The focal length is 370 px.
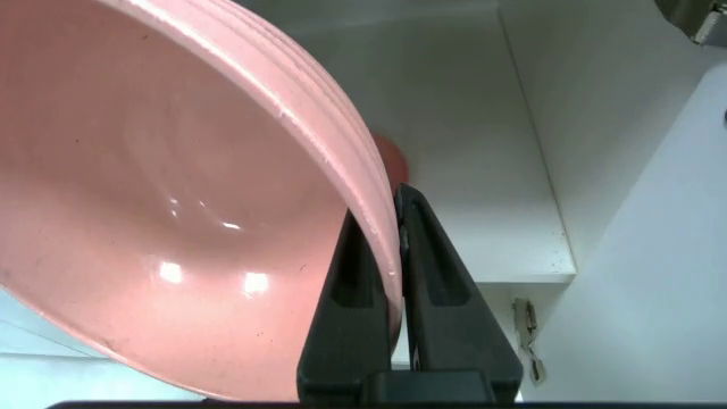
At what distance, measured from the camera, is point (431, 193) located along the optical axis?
398 millimetres

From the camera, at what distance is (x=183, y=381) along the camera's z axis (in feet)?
0.47

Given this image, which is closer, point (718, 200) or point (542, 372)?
point (718, 200)

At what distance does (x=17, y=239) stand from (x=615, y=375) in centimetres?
36.9

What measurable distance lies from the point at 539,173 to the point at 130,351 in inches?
15.02

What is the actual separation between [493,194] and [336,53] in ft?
1.11

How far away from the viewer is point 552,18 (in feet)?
1.14

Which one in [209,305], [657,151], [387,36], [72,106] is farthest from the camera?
[387,36]

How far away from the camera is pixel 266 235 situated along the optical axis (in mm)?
158

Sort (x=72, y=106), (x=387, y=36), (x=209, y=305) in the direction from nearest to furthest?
1. (x=72, y=106)
2. (x=209, y=305)
3. (x=387, y=36)

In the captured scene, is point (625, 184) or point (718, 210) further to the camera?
point (625, 184)

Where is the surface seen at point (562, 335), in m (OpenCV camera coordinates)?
(0.204, 0.130, 0.369)

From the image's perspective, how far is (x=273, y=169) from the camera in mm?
143

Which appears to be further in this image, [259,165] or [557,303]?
[557,303]

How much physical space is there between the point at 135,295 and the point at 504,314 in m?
0.48

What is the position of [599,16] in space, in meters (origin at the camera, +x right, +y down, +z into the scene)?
(0.173, -0.138, 0.263)

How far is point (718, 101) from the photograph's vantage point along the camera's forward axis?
16.0 cm

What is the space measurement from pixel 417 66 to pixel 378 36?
0.10m

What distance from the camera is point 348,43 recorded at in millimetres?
577

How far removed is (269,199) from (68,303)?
0.270ft

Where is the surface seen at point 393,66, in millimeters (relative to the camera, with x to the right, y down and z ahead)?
(47, -200, 526)

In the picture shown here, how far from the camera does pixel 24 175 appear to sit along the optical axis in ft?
0.42

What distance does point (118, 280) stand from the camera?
148 millimetres
